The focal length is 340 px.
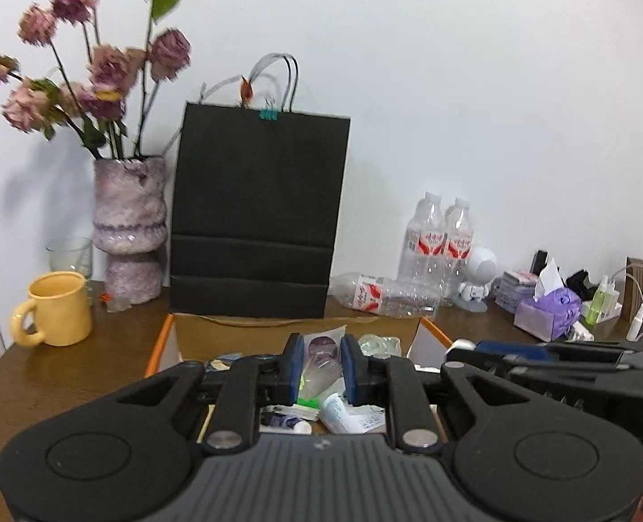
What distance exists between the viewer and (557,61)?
585 millimetres

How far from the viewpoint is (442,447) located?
0.183 feet

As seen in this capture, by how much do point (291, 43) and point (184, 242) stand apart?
1.305 feet

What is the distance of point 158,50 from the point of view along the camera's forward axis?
332 mm

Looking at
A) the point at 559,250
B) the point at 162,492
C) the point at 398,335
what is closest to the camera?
the point at 162,492

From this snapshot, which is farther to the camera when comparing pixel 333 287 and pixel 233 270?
pixel 333 287

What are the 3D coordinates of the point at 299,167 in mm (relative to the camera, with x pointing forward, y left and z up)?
(483, 33, 139)

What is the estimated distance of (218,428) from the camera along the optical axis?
0.202 ft

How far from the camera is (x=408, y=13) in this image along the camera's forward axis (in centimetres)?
51.6

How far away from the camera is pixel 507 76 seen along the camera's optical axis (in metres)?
0.585

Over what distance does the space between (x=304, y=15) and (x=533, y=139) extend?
58.1cm

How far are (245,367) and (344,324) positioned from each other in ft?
1.089

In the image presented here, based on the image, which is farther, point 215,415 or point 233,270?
point 233,270

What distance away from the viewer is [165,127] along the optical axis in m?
0.523

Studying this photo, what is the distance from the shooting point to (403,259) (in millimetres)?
676

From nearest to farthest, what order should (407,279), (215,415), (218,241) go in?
1. (215,415)
2. (218,241)
3. (407,279)

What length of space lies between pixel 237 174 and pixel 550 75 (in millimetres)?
785

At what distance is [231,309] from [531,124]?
76.4 cm

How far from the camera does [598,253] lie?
2.647ft

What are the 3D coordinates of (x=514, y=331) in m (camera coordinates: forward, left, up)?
(0.587, -0.390, -0.144)

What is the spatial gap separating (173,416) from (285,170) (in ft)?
1.483

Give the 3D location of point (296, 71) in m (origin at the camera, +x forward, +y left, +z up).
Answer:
(0.531, 0.046, 0.340)
